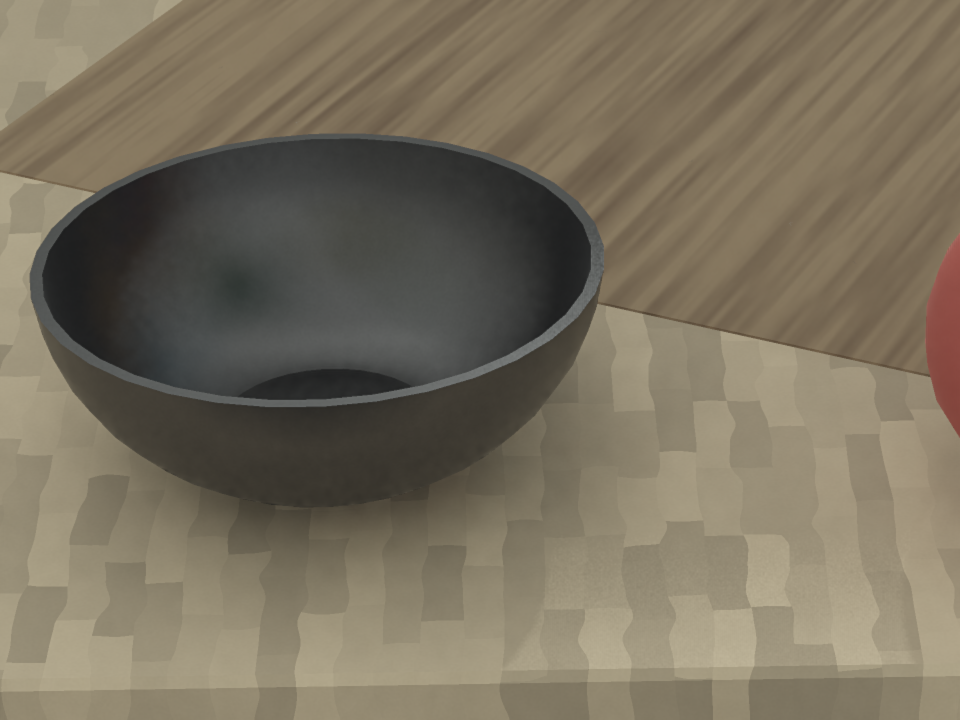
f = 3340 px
At what distance from the camera does the bowl at (319,311) appear? (in mm) 844 mm
How far would I have to move to get from the bowl at (319,311) to the surface at (570,280) in a straight line? (in mm) 74 mm
How far is the surface at (570,280) from me, looking through this camera? (in mm) 805 mm
What's the distance from my viewpoint to the surface at (476,203)? (in mm) 836 mm
Along the viewing direction, how far away is the surface at (569,343)? (in mm) 762 mm
How far is the surface at (749,169) from where the picture was taken? (in mm) 929 mm
Camera-to-surface at (413,275) range? (in mm) 843 mm
Give me the depth of the surface at (405,157). (in mm) 842 mm
